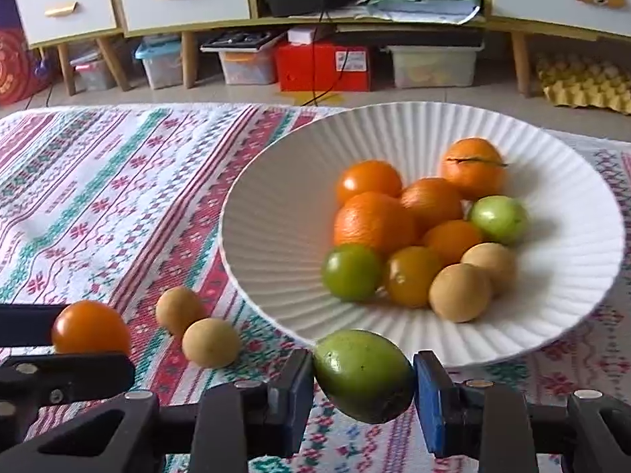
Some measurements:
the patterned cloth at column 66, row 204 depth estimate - 33.9 centimetres.
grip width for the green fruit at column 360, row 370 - 3.0 centimetres.
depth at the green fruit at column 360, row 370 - 12.9 centimetres.
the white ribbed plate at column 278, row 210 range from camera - 27.8 centimetres.
